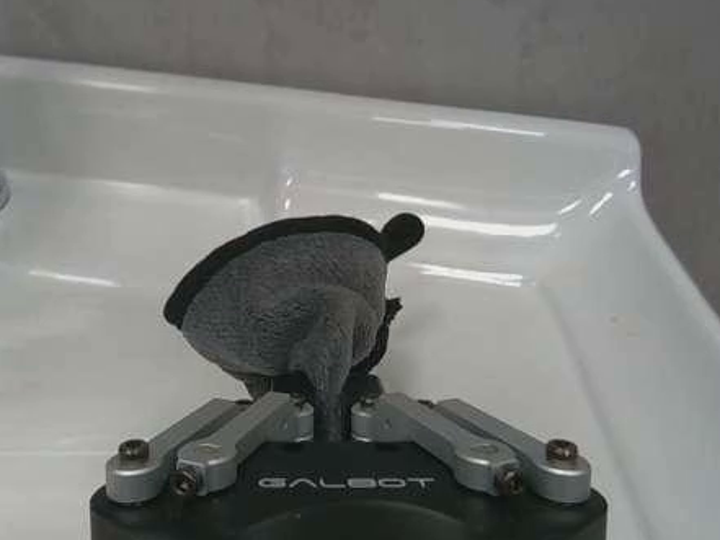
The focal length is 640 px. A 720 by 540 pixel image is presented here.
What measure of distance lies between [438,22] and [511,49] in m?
0.049

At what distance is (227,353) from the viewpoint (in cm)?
19.4

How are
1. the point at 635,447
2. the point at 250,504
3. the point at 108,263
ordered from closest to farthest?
1. the point at 250,504
2. the point at 635,447
3. the point at 108,263

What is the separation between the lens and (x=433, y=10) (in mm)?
375

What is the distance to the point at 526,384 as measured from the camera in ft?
1.095

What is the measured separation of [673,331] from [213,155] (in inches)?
10.55

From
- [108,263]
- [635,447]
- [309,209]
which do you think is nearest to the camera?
[635,447]

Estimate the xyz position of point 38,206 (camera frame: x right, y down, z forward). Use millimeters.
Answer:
(-195, -38, 368)

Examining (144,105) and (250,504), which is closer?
(250,504)

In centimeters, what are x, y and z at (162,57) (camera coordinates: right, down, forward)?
(-12.3, -13.2, 38.2)

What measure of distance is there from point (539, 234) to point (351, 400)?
0.247 m

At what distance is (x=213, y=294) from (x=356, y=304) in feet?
0.145

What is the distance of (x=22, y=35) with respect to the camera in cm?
36.7

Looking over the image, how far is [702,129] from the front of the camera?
435 mm

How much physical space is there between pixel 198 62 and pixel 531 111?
0.214 metres

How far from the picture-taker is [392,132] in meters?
0.388

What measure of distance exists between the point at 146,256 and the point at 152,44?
13.4cm

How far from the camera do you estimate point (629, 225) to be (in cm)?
37.6

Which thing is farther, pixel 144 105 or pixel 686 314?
pixel 144 105

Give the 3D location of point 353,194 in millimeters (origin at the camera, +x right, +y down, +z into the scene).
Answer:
(-5, -46, 388)

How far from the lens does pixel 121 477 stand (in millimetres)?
115

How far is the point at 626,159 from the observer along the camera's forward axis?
39.7 centimetres

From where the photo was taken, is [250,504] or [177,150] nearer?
[250,504]
